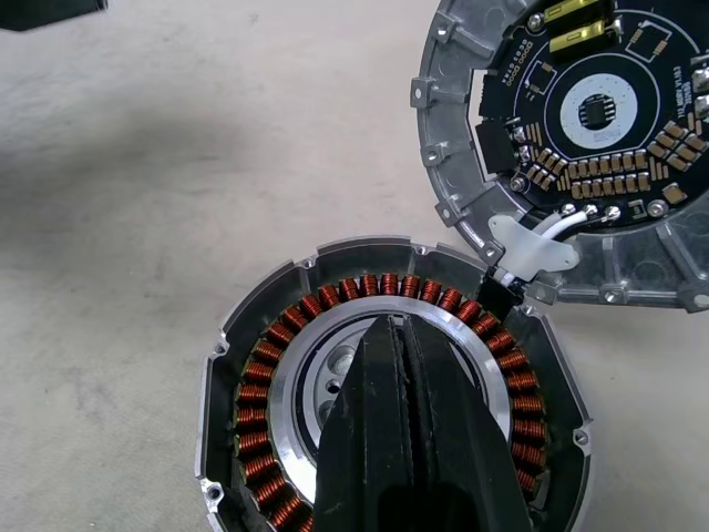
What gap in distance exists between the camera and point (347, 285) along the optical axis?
0.121 m

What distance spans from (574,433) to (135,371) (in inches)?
4.51

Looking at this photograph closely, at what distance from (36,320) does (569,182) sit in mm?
157

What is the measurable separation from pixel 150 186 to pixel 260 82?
0.262ft

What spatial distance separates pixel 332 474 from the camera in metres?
0.062

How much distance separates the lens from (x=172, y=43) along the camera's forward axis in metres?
0.238

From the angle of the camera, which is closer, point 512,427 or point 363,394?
point 363,394

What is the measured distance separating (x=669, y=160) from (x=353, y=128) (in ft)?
0.421

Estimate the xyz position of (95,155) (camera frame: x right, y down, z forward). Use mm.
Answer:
(-106, -45, 184)

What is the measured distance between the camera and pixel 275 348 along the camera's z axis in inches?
4.37

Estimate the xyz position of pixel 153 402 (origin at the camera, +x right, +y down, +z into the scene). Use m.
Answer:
(-0.054, 0.039, 0.120)

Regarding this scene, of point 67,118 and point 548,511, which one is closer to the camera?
point 548,511

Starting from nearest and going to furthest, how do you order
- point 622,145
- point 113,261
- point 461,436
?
point 461,436 → point 622,145 → point 113,261

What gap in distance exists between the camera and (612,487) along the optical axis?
0.107m

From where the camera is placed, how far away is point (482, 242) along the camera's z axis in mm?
114

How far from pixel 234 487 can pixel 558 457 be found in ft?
0.238

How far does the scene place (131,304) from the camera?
0.140m

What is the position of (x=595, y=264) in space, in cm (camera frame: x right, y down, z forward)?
(5.5, 0.0, 9.6)

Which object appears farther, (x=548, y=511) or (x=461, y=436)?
(x=548, y=511)

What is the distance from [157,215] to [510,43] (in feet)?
0.425

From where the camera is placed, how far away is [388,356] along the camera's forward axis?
0.256 ft

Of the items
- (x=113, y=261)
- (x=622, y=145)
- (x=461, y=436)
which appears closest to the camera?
(x=461, y=436)

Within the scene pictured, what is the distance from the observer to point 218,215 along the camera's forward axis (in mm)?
163
